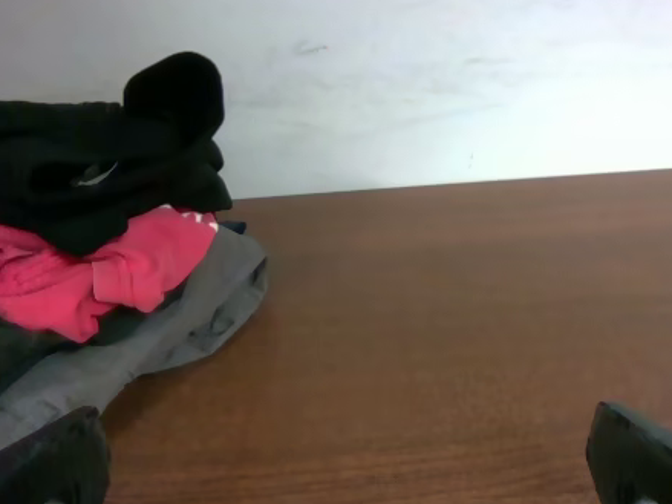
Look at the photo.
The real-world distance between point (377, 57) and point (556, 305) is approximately 32.9 centimeters.
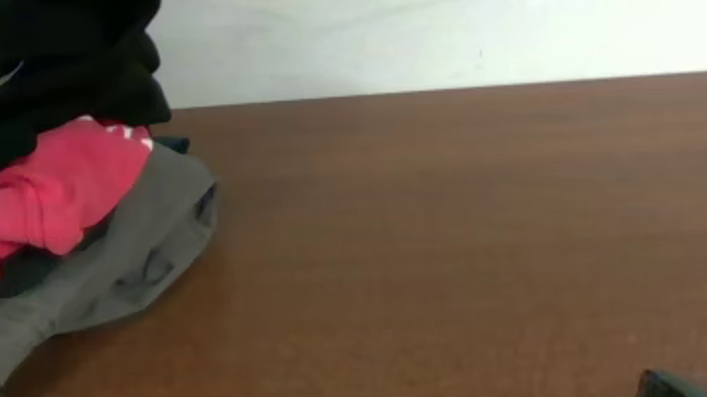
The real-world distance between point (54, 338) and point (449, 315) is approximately 22.0 centimeters.
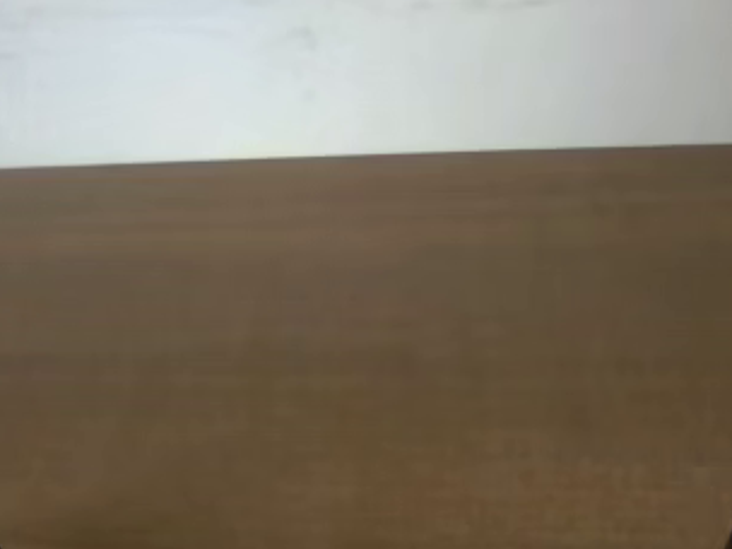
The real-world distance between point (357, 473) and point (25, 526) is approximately 13.9 centimeters.
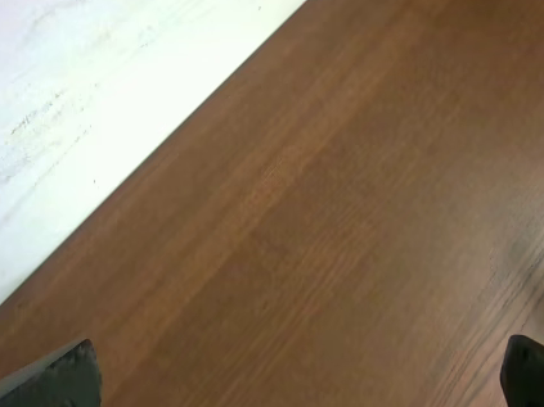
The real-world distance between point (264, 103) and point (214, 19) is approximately 10.5 centimeters.
